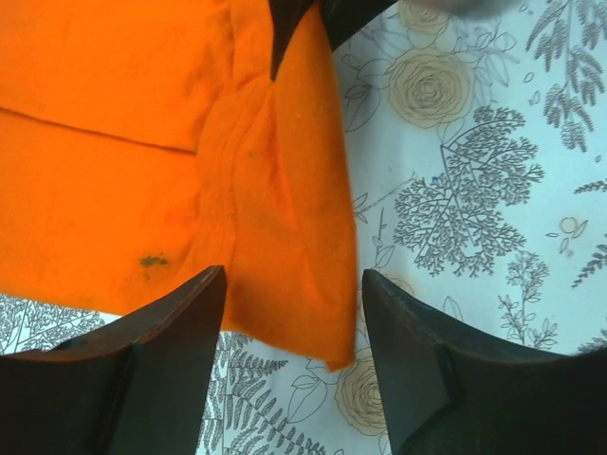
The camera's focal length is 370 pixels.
- So which is further, the point at x=223, y=282 or the point at x=578, y=36?
(1) the point at x=223, y=282
(2) the point at x=578, y=36
- (2)
- Measure how far the point at x=249, y=165 and the point at x=238, y=169 are from each other. (Unit: cm)
- 0.6 cm
- how far away is the point at x=507, y=176 from the camera in this shot
(1) 56.9 cm
(2) 25.7 cm
(3) 17.2 cm
(4) 38.2 cm
- (3)
- Taking depth into account, what's the distance between the point at x=408, y=289 and the point at x=507, y=176?
(1) 14.2 cm
(2) 28.7 cm
(3) 58.0 cm
(4) 7.0 cm
- (4)
- Measure the straight-line distance from the point at x=223, y=282 to the point at x=578, y=36.
(1) 10.4 cm
(2) 19.9 cm
- (2)
- From where this photo was taken, how far away is the point at x=249, y=165?
(1) 16.2 cm
(2) 26.4 cm
- (1)
